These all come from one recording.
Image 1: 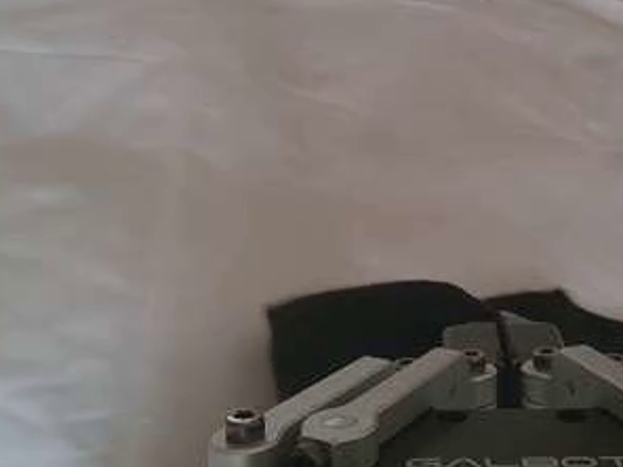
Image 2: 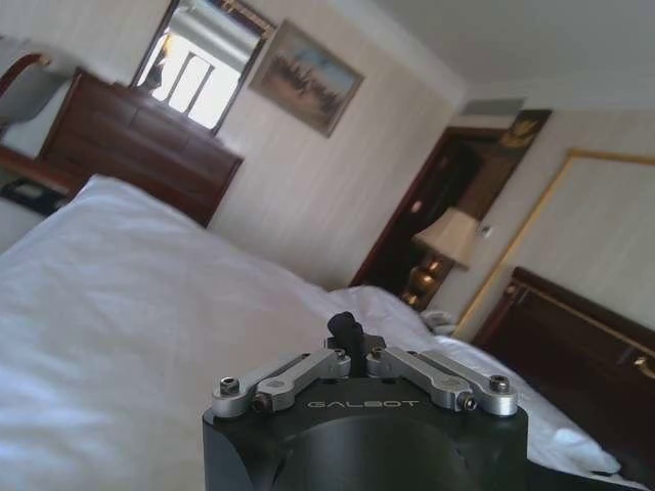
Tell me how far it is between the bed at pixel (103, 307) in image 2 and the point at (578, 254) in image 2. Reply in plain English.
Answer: The real-world distance between the bed at pixel (103, 307) in image 2 and the point at (578, 254) in image 2 is approximately 2.256 metres.
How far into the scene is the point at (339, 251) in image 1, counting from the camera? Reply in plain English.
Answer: Along the camera's viewing axis, the point at (339, 251) in image 1 is 0.471 metres out.
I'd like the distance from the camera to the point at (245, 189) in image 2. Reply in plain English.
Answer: Looking through the camera, the point at (245, 189) in image 2 is about 3.488 metres away.
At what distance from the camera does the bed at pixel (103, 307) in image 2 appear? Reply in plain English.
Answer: The distance from the camera to the bed at pixel (103, 307) in image 2 is 0.731 metres.
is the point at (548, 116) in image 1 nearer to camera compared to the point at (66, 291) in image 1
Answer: no
